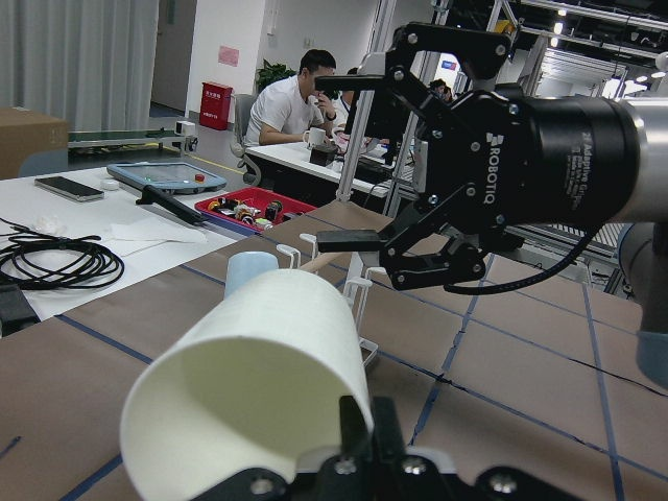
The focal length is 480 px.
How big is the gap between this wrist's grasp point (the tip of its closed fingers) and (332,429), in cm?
3.4

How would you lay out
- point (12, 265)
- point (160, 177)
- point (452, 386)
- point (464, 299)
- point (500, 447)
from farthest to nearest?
point (160, 177) → point (464, 299) → point (12, 265) → point (452, 386) → point (500, 447)

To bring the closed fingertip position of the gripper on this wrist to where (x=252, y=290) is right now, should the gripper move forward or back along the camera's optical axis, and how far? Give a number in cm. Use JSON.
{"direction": "forward", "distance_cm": 2.9}

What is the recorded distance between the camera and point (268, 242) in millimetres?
1035

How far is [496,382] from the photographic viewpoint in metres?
0.73

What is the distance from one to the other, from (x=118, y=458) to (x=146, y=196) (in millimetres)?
929

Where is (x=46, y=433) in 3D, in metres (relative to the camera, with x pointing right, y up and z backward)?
(-0.279, -0.174, -0.463)

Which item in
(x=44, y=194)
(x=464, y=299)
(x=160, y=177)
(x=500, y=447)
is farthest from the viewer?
(x=160, y=177)

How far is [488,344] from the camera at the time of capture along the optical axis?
2.756 feet

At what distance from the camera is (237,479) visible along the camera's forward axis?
0.349ft

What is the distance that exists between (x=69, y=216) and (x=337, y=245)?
101.2cm

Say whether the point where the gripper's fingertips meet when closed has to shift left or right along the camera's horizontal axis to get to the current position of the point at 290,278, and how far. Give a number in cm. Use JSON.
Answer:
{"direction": "left", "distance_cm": 3.2}

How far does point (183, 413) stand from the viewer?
0.18m

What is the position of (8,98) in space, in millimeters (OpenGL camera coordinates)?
(-2260, 1062, -3321)

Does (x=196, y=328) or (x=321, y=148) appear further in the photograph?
(x=321, y=148)

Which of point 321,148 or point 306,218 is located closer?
point 306,218

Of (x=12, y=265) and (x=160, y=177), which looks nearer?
(x=12, y=265)

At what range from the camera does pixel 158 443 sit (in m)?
0.16

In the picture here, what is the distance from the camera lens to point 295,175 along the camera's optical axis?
2.26 m

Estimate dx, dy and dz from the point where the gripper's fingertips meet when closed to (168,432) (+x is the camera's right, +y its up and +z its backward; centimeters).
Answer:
(-7.1, -0.5, -0.8)

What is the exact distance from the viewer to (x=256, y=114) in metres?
2.77

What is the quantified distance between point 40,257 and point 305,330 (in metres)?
0.92

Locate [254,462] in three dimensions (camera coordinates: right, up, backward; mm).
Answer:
(-31, -80, -183)

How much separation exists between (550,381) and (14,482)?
2.346ft

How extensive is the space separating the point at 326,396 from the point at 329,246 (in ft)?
0.39

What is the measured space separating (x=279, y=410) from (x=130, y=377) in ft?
1.41

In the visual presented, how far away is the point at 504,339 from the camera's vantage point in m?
0.87
